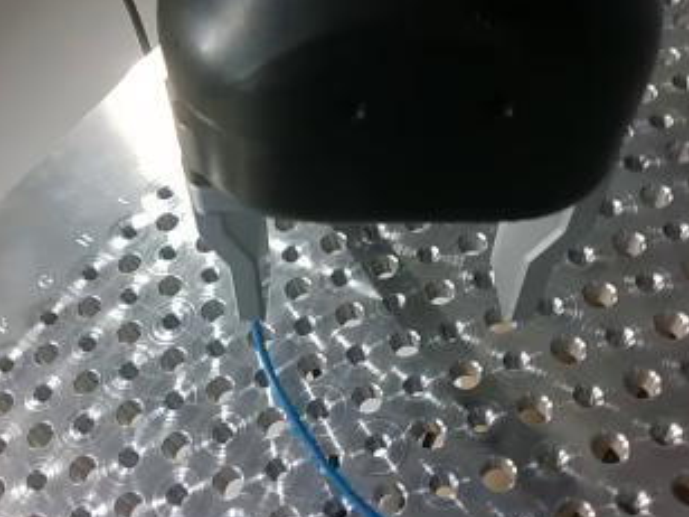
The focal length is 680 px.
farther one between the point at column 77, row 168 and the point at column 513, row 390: point at column 77, row 168
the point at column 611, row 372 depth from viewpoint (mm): 181
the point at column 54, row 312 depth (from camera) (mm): 228
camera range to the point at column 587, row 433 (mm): 174
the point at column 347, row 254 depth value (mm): 219
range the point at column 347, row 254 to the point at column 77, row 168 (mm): 121
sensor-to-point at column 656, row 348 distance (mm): 183
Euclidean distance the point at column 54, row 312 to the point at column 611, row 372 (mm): 175
